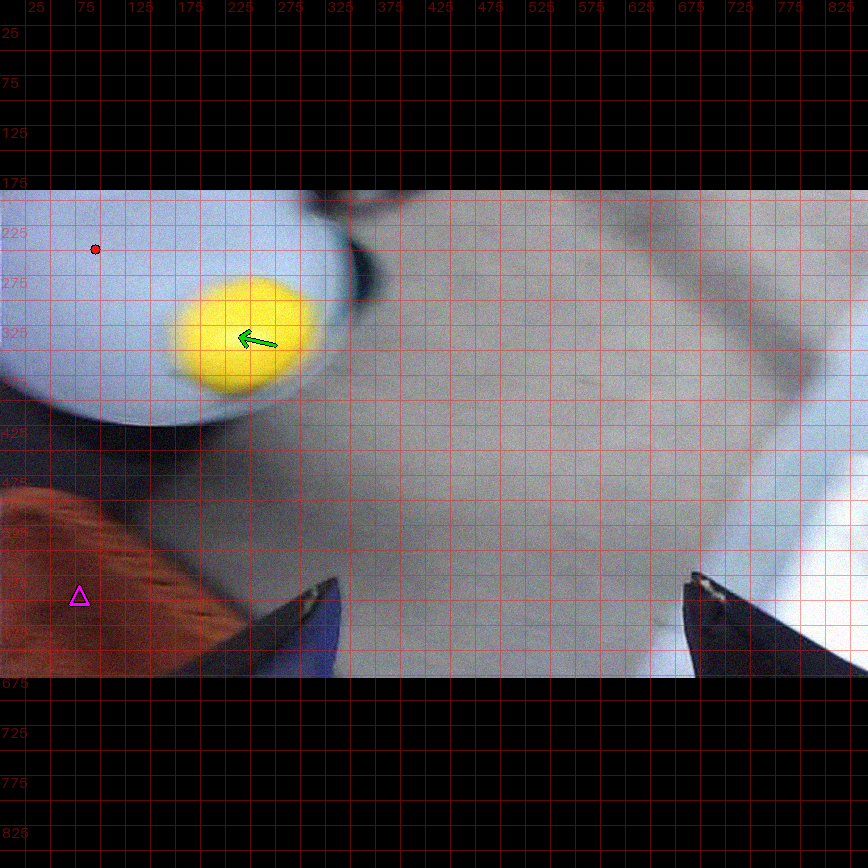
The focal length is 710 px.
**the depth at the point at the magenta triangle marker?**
It's 35.1 cm away.

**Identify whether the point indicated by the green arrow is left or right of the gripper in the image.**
Left for the point indicated by the green arrow.

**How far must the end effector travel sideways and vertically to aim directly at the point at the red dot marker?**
Correction is 26.0 cm to the left and 3.6 cm up.

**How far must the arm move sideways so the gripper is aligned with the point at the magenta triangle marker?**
About 21.3 cm to the left.

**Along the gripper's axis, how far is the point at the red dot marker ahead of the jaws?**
Close to 34.6 cm.

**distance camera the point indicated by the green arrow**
Its depth is about 38.6 cm.

